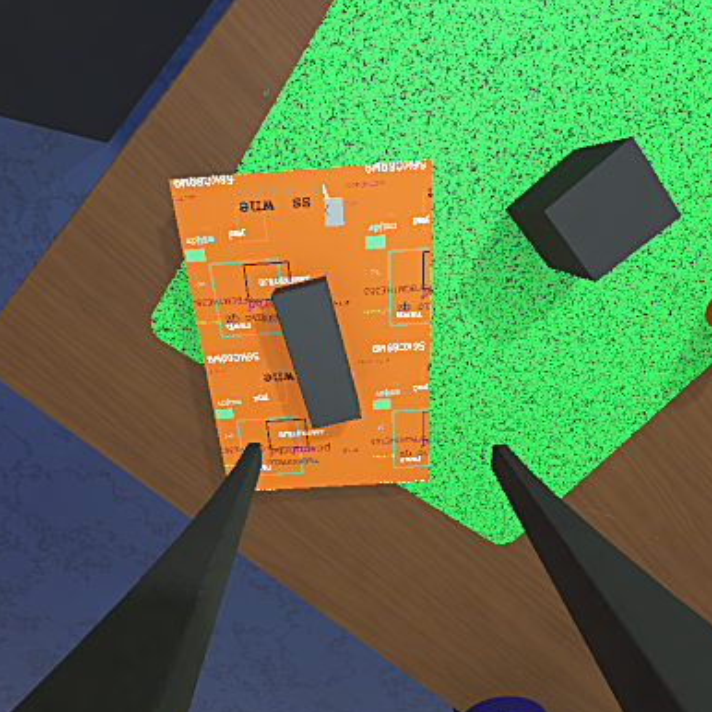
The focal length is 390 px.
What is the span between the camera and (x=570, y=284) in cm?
25.3

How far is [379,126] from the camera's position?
21.3 centimetres

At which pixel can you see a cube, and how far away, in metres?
(594,209), 0.192 metres

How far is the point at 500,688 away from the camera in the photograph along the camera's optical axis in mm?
401

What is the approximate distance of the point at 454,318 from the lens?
0.845 feet

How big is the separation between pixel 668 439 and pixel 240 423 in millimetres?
303

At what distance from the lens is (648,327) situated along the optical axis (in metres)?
0.267

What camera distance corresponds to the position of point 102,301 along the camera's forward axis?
24.1 centimetres

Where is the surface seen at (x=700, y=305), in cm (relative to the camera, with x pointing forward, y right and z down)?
(26.3, 21.6, -3.4)

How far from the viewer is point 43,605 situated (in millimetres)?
1242

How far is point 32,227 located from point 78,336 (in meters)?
0.830

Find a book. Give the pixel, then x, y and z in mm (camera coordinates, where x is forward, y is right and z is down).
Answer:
(371, 303), at (226, 8, -32)

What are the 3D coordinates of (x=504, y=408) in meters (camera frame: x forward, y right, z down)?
(0.285, 0.102, 0.035)

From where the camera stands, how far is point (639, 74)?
0.695ft

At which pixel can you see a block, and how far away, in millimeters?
(318, 351), 215 millimeters
